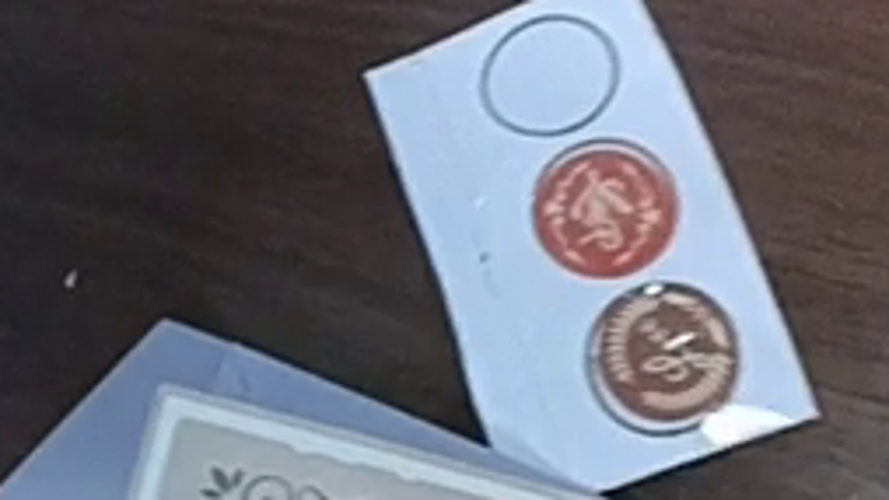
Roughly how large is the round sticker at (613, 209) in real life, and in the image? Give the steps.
Real size: about 3.2 cm
Opposite edges: (533, 209), (677, 209)
Size in the image = 677 - 533 = 144 px
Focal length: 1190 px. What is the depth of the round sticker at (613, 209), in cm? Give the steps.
Distance from the camera = focal length * real size / size in the image = 1190 * 3.2 / 144 = 26.4 cm
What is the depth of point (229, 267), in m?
0.284
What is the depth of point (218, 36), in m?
0.300
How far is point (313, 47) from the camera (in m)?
0.288
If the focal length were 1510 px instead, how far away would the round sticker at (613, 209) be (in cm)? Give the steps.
Distance from the camera = focal length * real size / size in the image = 1510 * 3.2 / 144 = 33.6 cm
